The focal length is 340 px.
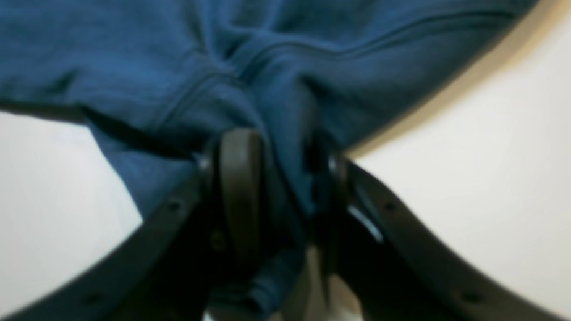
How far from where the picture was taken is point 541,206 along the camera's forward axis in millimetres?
117

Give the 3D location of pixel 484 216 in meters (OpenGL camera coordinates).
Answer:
(0.070, -0.020, -0.118)

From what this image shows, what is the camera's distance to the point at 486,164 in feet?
0.41

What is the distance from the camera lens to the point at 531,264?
0.11 m

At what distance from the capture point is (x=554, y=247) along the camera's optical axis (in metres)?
0.11

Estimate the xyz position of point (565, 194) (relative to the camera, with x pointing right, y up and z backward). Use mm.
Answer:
(98, -12, -118)

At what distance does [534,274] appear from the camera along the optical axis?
0.11 meters

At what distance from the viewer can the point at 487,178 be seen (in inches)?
4.80

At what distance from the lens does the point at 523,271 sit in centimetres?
11.0

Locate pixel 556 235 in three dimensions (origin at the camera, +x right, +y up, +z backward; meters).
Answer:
(0.093, -0.026, -0.114)

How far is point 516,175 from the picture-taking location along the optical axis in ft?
0.40

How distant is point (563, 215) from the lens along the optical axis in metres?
0.12
